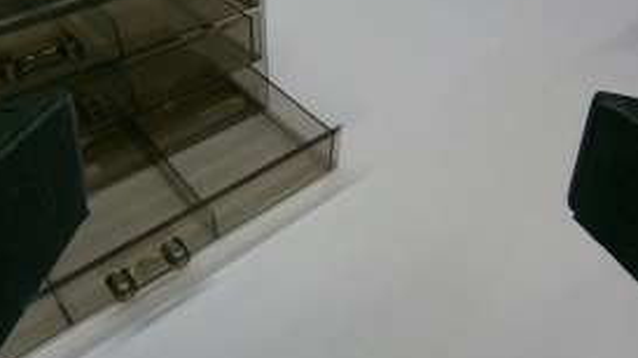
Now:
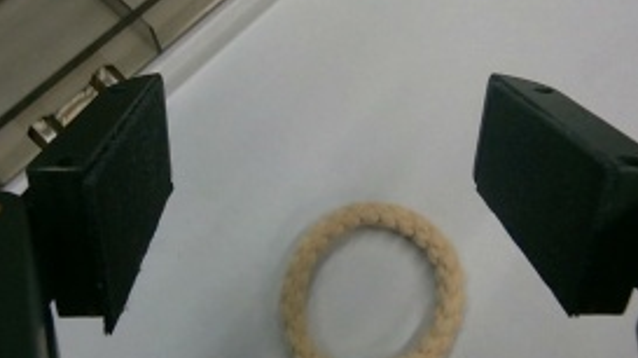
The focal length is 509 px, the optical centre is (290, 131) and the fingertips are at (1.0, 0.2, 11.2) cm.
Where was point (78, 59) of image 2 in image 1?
[154, 230]
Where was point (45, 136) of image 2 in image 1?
[119, 285]
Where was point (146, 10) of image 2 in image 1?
[212, 201]
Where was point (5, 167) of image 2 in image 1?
[78, 307]
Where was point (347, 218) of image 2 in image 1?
out of view
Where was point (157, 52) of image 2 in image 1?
[214, 237]
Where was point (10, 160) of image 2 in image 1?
[84, 302]
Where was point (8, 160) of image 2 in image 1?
[82, 302]
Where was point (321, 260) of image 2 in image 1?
out of view
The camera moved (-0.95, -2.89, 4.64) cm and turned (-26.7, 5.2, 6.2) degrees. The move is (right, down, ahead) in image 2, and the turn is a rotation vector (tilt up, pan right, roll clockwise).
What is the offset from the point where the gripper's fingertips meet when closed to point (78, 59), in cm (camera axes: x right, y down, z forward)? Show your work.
Same point in image 1: (154, 230)
Lens distortion: small
Corrected for the turn = (154, 230) rotated by (26.7, -5.2, -6.2) degrees = (99, 5)
Parallax in y = 5 - 59 = -54 px
Pixels from centre = 5 - 131 = -126 px
Depth = (focal length * move down - pixels from centre * move ahead) / parallax = (509 * (-2.89) - (-126) * 4.64) / (-54) = (-1471.01 - (-584.64)) / (-54) = -886.37 / (-54) = 16.4 cm
Right of the camera = (x - centre x) * depth / focal length = (78 - 290) * 16.4 / 509 = -6.8 cm
Down from the camera = (y - centre y) * depth / focal length = (59 - 131) * 16.4 / 509 = -2.3 cm
Offset = (right, down, depth) - fingertips = (-6.8, -2.3, 16.4) - (1.0, 0.2, 11.2) = (-7.8, -2.5, 5.2) cm
Would closing now pinch that exact spot? no
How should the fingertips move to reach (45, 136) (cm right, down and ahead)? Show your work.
Same point in image 1: (119, 285)
Lens distortion: small
Corrected for the turn = (119, 285) rotated by (26.7, -5.2, -6.2) degrees = (78, 64)
Parallax in y = 64 - 136 = -72 px
Pixels from centre = 64 - 131 = -67 px
Depth = (focal length * move down - pixels from centre * move ahead) / parallax = (509 * (-2.89) - (-67) * 4.64) / (-72) = (-1471.01 - (-310.88)) / (-72) = -1160.13 / (-72) = 16.1 cm
Right of the camera = (x - centre x) * depth / focal length = (45 - 290) * 16.1 / 509 = -7.7 cm
Down from the camera = (y - centre y) * depth / focal length = (136 - 131) * 16.1 / 509 = 0.2 cm
Offset = (right, down, depth) - fingertips = (-7.7, 0.2, 16.1) - (1.0, 0.2, 11.2) = (-8.7, 0.0, 4.9) cm
Would closing now pinch that exact spot? no
